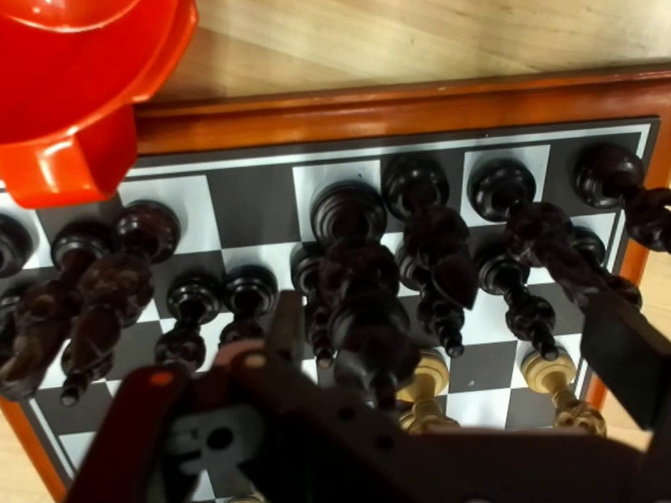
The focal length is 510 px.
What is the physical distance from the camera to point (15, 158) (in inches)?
6.55

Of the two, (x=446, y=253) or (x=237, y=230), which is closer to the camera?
(x=446, y=253)

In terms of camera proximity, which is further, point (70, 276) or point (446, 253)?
point (70, 276)

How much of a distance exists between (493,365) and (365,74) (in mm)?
184

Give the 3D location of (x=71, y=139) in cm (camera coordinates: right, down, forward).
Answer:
(-8.3, -3.5, 16.4)

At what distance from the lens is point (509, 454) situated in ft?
0.289

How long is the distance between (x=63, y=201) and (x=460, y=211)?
0.169 metres

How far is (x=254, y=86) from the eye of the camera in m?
0.231

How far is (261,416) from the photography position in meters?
0.104

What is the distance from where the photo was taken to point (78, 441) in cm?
31.6

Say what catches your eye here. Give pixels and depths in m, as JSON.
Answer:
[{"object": "chessboard", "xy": [420, 104], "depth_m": 0.224}]

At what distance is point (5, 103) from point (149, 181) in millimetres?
68

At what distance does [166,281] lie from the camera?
26.0 cm

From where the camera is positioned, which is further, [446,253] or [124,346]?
[124,346]

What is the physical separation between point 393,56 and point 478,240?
0.098 metres

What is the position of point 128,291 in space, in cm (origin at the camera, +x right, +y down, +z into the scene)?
(-7.7, 1.5, 19.4)

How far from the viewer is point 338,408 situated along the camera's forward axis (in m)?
0.091

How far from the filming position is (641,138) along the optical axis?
23.3 centimetres
